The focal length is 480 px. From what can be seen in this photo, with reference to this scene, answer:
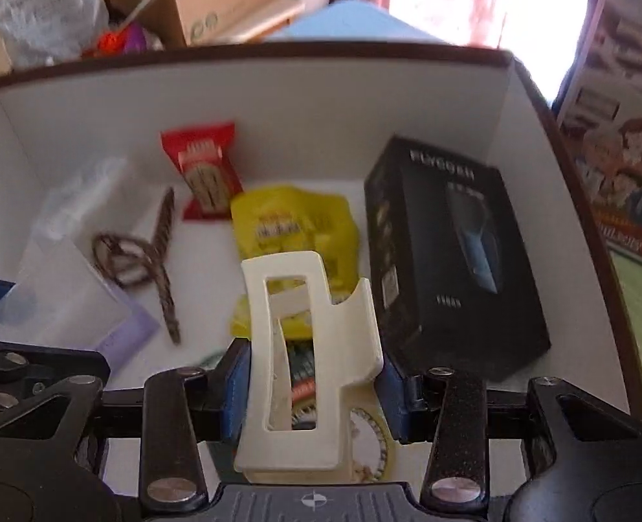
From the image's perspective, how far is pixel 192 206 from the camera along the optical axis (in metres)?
0.33

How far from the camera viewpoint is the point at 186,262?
12.04 inches

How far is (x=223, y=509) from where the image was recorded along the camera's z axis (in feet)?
0.18

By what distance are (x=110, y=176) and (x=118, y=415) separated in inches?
9.38

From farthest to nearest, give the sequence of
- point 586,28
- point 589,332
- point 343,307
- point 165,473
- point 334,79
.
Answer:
point 334,79 → point 586,28 → point 589,332 → point 343,307 → point 165,473

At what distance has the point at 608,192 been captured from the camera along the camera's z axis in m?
0.27

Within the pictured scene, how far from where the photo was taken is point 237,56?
0.25 m

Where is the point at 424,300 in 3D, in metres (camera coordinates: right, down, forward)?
(0.045, 0.017, 0.209)

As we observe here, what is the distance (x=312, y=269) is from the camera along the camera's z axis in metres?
0.16

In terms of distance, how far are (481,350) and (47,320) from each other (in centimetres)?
18.6

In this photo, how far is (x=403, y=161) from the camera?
260 millimetres

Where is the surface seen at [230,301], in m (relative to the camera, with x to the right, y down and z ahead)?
(-0.055, 0.025, 0.290)

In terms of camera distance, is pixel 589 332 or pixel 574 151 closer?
pixel 589 332

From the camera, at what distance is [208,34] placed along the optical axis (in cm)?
101.2

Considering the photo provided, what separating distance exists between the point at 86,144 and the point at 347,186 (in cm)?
18.7

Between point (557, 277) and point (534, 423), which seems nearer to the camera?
point (534, 423)

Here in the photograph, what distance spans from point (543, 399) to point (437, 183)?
0.19 metres

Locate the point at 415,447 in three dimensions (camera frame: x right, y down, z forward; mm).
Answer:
(50, 100, 242)

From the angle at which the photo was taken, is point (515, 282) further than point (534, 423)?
Yes

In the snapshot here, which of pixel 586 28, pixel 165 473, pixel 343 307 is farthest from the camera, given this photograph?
pixel 586 28

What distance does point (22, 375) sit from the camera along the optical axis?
11.9 centimetres

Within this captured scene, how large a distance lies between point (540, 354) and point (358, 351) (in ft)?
0.44

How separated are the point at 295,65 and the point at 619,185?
214 millimetres
